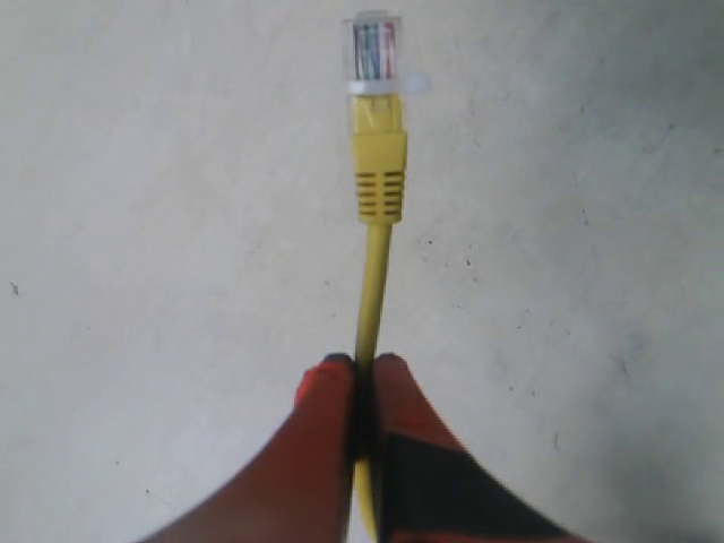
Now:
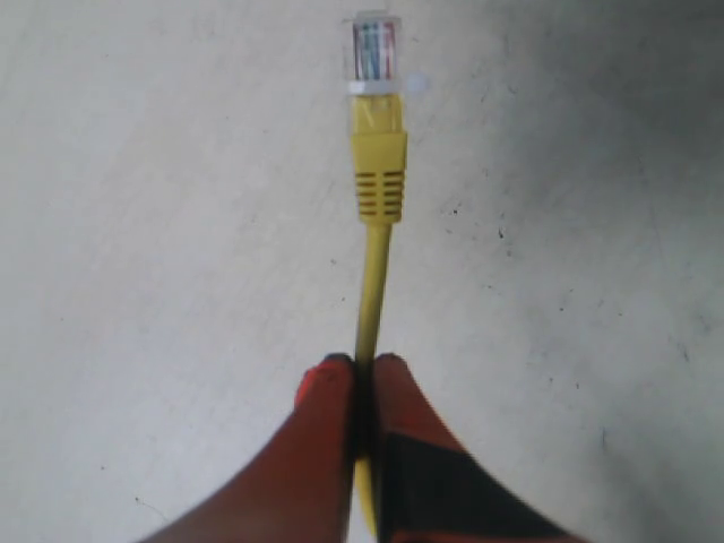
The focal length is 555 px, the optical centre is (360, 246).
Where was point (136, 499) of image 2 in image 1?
[147, 494]
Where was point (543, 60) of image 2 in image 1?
[503, 118]
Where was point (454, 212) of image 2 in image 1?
[429, 242]
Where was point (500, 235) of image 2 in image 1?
[468, 263]
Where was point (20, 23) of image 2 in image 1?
[66, 78]
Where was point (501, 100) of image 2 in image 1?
[469, 150]
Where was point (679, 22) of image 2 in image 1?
[614, 89]
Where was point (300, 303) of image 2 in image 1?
[297, 320]
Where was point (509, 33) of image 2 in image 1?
[475, 96]
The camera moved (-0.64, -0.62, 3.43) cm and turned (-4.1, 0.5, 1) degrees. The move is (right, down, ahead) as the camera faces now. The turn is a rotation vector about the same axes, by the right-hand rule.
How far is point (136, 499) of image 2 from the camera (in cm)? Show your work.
Match in image 1: (147, 494)
Lens distortion: small
With the camera's turn undone = (147, 494) rotated by (4.1, -0.5, -1) degrees = (152, 452)
Shift in y = 452 - 499 = -47 px
Pixels from centre = 452 - 246 = 206 px
Depth = (focal length * move down - pixels from centre * move ahead) / shift = (555 * (-0.62) - 206 * 3.43) / (-47) = (-344.1 - 706.58) / (-47) = -1050.68 / (-47) = 22.4 cm
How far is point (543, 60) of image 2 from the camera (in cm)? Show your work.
Match in image 1: (503, 118)
Lens distortion: small
With the camera's turn undone = (503, 118) rotated by (4.1, -0.5, -1) degrees = (498, 73)
Shift in x = 498 - 543 = -45 px
Pixels from centre = 498 - 360 = 138 px
Depth = (focal length * move right - pixels from centre * move ahead) / shift = (555 * (-0.64) - 138 * 3.43) / (-45) = (-355.2 - 473.34) / (-45) = -828.54 / (-45) = 18.4 cm
